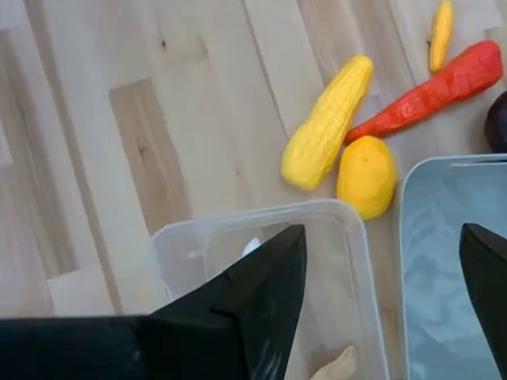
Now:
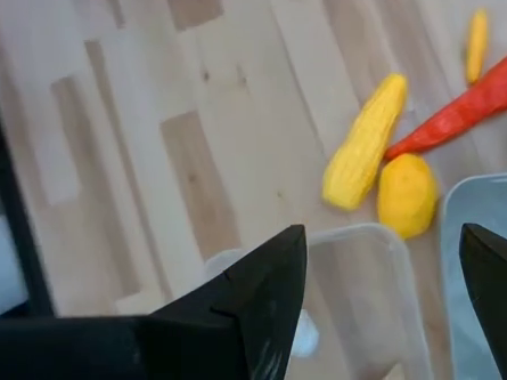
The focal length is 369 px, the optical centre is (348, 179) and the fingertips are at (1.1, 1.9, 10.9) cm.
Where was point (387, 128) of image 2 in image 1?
[351, 108]
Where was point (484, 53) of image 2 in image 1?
[448, 43]
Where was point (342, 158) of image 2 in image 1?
[303, 136]
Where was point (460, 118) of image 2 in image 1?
[422, 104]
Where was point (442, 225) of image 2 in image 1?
[400, 206]
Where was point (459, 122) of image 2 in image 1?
[421, 108]
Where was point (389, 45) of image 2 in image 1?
[356, 26]
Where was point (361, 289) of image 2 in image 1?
[317, 268]
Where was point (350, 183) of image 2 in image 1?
[310, 161]
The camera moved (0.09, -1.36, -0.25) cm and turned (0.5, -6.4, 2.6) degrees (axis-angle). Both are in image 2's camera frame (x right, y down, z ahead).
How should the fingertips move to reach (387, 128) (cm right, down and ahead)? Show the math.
Same point in image 1: (351, 108)
Lens distortion: small
Corrected for the turn = (351, 108) rotated by (-0.5, 6.4, -2.6) degrees = (389, 110)
Disparity in y = 110 - 128 = -18 px
Pixels from centre = 110 - 179 = -69 px
Depth = (focal length * move down - pixels from centre * move ahead) / disparity = (369 * (-1.36) - (-69) * (-0.25)) / (-18) = (-501.84 - 17.25) / (-18) = -519.09 / (-18) = 28.8 cm
Right of the camera = (x - centre x) * depth / focal length = (387 - 348) * 28.8 / 369 = 3.0 cm
Down from the camera = (y - centre y) * depth / focal length = (128 - 179) * 28.8 / 369 = -4.0 cm
From the fingertips = (right, down, depth) - fingertips = (3.0, -4.0, 28.8) - (1.1, 1.9, 10.9) = (1.9, -5.9, 17.9) cm
Is that point where the fingertips would close? no
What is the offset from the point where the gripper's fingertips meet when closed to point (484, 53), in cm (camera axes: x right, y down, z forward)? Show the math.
Same point in image 1: (448, 43)
Lens distortion: small
Corrected for the turn = (448, 43) rotated by (-0.5, 6.4, -2.6) degrees = (487, 36)
Disparity in y = 36 - 53 = -17 px
Pixels from centre = 36 - 179 = -143 px
Depth = (focal length * move down - pixels from centre * move ahead) / disparity = (369 * (-1.36) - (-143) * (-0.25)) / (-17) = (-501.84 - 35.75) / (-17) = -537.59 / (-17) = 31.6 cm
Right of the camera = (x - centre x) * depth / focal length = (484 - 348) * 31.6 / 369 = 11.6 cm
Down from the camera = (y - centre y) * depth / focal length = (53 - 179) * 31.6 / 369 = -10.8 cm
From the fingertips = (right, down, depth) - fingertips = (11.6, -10.8, 31.6) - (1.1, 1.9, 10.9) = (10.5, -12.7, 20.7) cm
Is that point where the fingertips would close? no
